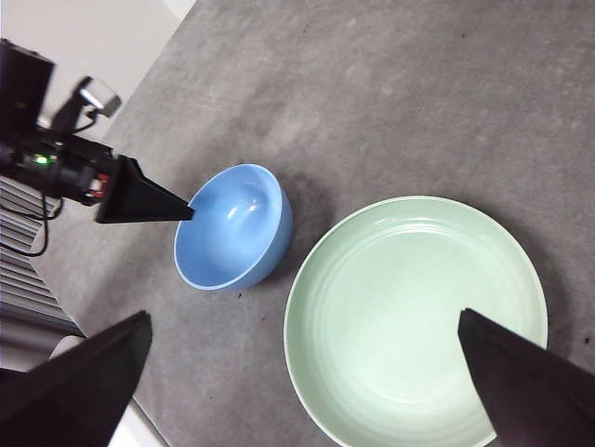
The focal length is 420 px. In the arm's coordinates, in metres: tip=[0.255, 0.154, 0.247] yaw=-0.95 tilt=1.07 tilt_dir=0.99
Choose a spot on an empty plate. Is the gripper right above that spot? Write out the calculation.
Empty plate: at (415, 316)
Going straight down, the gripper lands at: (479, 422)
Offset right in the image: about -0.033 m
Offset up in the image: about 0.078 m
Image right, in the arm's axes = (cos(yaw), sin(yaw)) = (cos(-0.95), sin(-0.95)) = (0.582, -0.813)
Image up, in the arm's axes = (-sin(yaw), cos(yaw)) = (0.813, 0.582)
Move = offset right * image right + offset up * image up = -0.033 * (0.582, -0.813) + 0.078 * (0.813, 0.582) = (0.044, 0.072) m
New position = tip + move = (0.255, 0.154) + (0.044, 0.072) = (0.299, 0.226) m
Distance to move = sqrt(0.044^2 + 0.072^2) = 0.084 m
Lined up (within 0.02 m)? 0.084 >= 0.02, so no
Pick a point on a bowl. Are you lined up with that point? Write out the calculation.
Bowl: at (228, 228)
Going straight down, the gripper lands at: (479, 422)
Offset right in the image: about -0.225 m
Offset up in the image: about 0.211 m
Image right, in the arm's axes = (cos(yaw), sin(yaw)) = (cos(-0.95), sin(-0.95)) = (0.582, -0.813)
Image up, in the arm's axes = (-sin(yaw), cos(yaw)) = (0.813, 0.582)
Move = offset right * image right + offset up * image up = -0.225 * (0.582, -0.813) + 0.211 * (0.813, 0.582) = (0.041, 0.306) m
New position = tip + move = (0.255, 0.154) + (0.041, 0.306) = (0.296, 0.460) m
Distance to move = sqrt(0.041^2 + 0.306^2) = 0.309 m
Lined up (within 0.02 m)? 0.309 >= 0.02, so no
